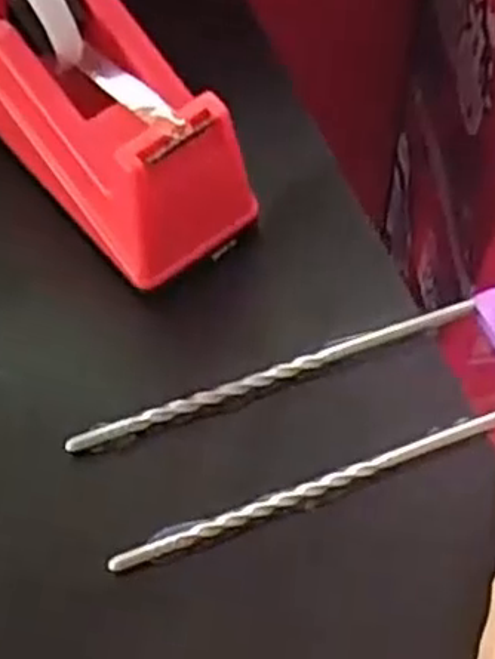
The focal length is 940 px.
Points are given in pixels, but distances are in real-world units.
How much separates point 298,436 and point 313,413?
0.011 m

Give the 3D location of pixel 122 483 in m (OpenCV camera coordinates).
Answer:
(-0.046, 0.057, 0.344)

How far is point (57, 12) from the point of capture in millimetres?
368

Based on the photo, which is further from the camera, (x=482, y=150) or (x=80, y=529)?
(x=482, y=150)

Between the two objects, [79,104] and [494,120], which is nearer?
[79,104]

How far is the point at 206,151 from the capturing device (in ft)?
1.154

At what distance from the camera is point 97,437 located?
0.348 meters

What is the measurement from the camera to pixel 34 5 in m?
0.365

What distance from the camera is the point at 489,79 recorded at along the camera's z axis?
51.4cm

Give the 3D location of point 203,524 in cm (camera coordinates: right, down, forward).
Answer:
(-1.5, 6.9, 32.9)

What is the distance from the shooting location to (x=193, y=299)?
39.9 centimetres

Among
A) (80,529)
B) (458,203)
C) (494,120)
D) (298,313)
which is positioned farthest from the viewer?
(458,203)

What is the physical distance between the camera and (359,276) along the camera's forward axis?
0.388m

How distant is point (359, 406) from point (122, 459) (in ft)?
0.301

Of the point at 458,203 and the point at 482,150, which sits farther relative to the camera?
the point at 458,203

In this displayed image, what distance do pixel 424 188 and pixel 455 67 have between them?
11.8 centimetres

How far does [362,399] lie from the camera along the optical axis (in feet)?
1.179

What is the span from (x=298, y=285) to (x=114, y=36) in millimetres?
119

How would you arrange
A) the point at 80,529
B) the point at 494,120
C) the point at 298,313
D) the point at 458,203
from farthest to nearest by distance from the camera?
the point at 458,203, the point at 494,120, the point at 298,313, the point at 80,529

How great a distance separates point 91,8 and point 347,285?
5.74 inches

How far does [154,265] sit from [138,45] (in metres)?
0.084

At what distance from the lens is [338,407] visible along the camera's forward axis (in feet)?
1.173

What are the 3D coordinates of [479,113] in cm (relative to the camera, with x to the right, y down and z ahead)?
(12.5, -11.5, 53.2)
